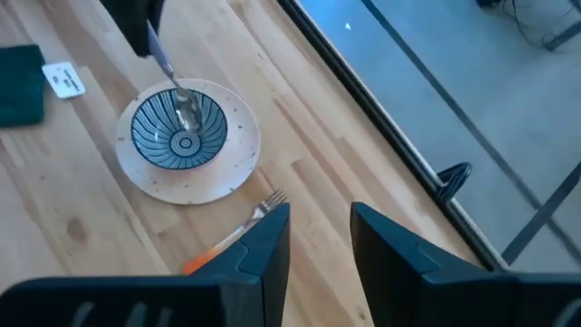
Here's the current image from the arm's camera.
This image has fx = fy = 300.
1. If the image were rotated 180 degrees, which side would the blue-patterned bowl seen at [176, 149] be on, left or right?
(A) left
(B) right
(B) right
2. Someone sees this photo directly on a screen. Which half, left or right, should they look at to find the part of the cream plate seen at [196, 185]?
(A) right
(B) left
(B) left
